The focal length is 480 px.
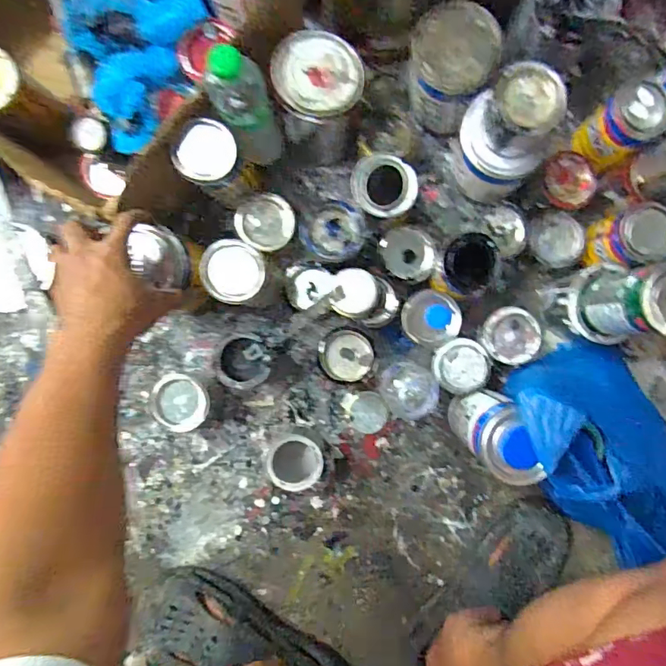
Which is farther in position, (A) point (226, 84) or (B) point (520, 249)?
(B) point (520, 249)

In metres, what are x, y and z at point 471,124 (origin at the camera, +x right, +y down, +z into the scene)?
(0.162, -0.238, 0.549)

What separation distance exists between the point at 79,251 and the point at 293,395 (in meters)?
0.327

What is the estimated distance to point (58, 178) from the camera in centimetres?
68.0

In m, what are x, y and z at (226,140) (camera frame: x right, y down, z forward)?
(-0.117, -0.218, 0.578)

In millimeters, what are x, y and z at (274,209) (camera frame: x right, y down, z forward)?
(-70, -157, 640)

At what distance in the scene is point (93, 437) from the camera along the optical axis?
0.363 metres

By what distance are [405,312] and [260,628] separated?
0.460 metres

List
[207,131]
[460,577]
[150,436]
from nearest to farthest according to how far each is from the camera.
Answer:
[207,131]
[460,577]
[150,436]

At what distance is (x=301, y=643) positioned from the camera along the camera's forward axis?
2.157ft

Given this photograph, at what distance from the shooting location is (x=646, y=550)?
44.8 cm

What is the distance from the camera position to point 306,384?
70.9 cm

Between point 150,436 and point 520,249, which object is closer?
point 520,249

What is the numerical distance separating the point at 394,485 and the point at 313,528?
13.3 cm

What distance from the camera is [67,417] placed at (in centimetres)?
36.4

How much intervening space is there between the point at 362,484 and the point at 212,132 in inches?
19.53

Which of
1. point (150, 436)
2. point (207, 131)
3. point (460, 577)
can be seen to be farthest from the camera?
point (150, 436)

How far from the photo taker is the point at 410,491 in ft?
2.270

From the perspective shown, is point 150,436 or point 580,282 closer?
point 580,282

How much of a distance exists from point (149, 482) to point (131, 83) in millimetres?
508

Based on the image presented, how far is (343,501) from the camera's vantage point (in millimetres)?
701

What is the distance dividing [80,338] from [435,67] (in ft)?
1.525

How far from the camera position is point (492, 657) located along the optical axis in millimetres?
526
